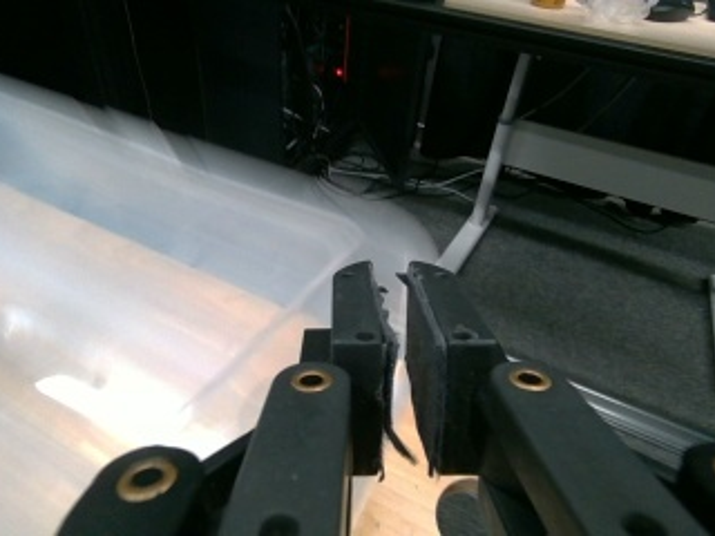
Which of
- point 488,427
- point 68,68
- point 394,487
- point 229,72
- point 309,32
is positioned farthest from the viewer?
point 309,32

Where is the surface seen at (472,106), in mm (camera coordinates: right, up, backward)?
(423, 597, -1795)

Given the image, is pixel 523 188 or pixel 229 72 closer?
pixel 229 72

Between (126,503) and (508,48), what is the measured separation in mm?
917

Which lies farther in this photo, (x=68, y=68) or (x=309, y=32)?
(x=309, y=32)

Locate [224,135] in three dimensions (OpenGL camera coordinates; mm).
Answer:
(-419, 419, -1522)

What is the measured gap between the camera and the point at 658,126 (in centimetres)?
152.4

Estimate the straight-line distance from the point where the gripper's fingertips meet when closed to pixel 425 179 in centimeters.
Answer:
178.3

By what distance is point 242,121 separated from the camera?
148.6 centimetres

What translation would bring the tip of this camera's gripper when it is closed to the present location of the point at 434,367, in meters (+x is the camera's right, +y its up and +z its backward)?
(0.006, -0.010, 0.030)

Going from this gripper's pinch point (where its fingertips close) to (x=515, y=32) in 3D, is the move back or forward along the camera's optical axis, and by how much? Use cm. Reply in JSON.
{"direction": "forward", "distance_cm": 69.5}

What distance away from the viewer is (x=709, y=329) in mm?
1372

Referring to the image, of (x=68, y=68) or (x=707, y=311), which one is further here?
(x=707, y=311)

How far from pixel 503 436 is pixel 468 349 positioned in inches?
0.58

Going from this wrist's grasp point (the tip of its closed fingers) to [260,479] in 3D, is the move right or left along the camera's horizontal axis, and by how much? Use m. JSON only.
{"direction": "left", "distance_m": 0.018}

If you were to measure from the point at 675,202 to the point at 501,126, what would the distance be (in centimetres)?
52.2

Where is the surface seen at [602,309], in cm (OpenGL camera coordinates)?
(70.2, -11.9, -140.2)

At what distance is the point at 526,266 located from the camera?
152.5 cm

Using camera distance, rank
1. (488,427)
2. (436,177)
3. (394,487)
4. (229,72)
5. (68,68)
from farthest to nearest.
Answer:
(436,177) → (229,72) → (68,68) → (394,487) → (488,427)

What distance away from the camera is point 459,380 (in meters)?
0.079

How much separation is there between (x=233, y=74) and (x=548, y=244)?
3.700 ft

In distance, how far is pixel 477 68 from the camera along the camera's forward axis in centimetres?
169.8

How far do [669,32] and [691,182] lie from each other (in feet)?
2.011

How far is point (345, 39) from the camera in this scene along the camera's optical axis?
176.0 cm

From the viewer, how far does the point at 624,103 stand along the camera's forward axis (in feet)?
4.917

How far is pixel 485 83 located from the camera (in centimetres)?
172.4

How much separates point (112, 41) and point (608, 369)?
58.36 inches
